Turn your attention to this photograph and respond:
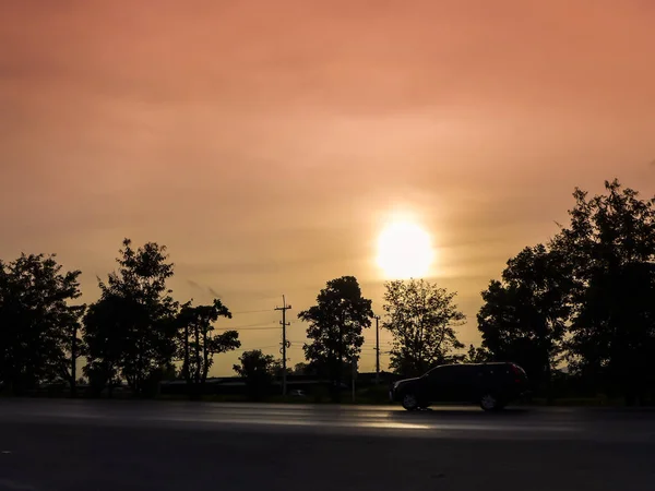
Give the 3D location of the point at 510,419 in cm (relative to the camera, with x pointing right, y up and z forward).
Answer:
(545, -519, 2430)

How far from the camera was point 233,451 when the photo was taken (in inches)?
625

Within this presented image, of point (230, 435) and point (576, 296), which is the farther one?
point (576, 296)

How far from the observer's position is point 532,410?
30.7 meters

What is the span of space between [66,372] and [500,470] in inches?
2759

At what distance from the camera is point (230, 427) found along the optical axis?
21.7m

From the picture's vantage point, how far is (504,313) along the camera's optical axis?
6300 centimetres

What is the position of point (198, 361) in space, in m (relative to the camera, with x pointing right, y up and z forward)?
(-11.21, -10.08, 70.69)

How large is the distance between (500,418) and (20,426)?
14.2 meters

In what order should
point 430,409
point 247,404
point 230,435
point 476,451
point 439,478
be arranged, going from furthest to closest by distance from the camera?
point 247,404
point 430,409
point 230,435
point 476,451
point 439,478

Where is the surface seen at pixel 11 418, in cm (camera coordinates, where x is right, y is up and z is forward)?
(-1063, -582, 2742)

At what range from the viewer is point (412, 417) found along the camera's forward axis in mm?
26156

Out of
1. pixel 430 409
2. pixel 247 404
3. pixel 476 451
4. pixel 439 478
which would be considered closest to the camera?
pixel 439 478

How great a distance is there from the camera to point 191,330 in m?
71.2

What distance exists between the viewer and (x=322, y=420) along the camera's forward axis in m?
24.5

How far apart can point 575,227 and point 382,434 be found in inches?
1168

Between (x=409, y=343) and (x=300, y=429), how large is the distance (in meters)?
53.4

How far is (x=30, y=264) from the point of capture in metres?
77.0

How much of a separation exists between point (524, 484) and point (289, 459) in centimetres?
469

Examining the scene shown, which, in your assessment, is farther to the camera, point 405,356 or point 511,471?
point 405,356

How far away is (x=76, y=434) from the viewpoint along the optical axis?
2025cm

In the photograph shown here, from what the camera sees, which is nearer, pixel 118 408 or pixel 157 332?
pixel 118 408

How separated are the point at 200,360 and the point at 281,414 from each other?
143 feet
